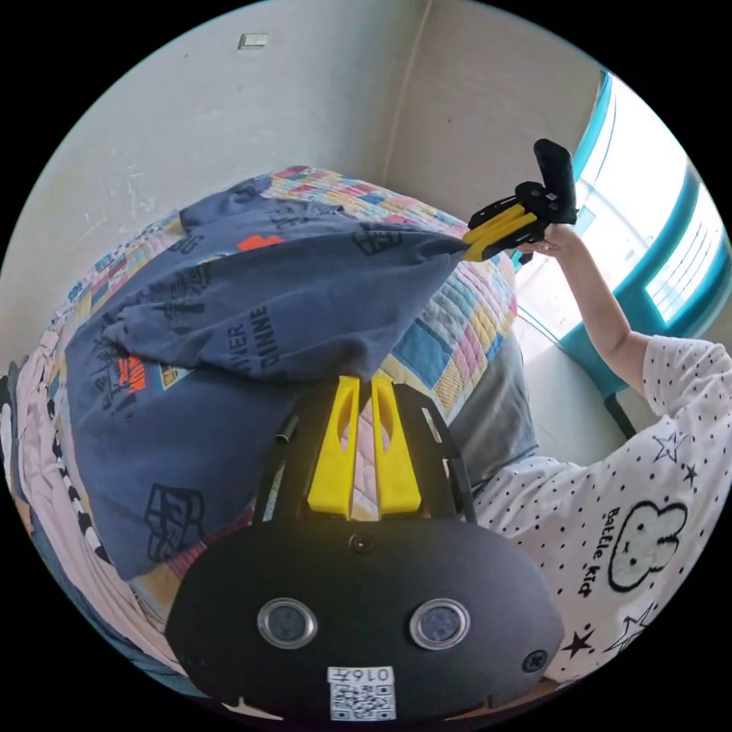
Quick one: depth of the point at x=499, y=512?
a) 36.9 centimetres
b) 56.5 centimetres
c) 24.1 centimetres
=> c) 24.1 centimetres
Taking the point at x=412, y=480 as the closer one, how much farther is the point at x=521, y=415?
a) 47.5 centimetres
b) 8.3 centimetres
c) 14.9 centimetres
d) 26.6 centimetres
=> d) 26.6 centimetres
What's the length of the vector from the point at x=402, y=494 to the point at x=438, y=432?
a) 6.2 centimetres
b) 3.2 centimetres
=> b) 3.2 centimetres
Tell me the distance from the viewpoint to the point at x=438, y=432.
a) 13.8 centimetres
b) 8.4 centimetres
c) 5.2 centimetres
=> b) 8.4 centimetres
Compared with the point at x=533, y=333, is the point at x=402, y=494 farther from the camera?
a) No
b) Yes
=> a) No
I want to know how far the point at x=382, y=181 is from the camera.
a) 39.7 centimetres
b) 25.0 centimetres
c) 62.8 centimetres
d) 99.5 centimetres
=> d) 99.5 centimetres
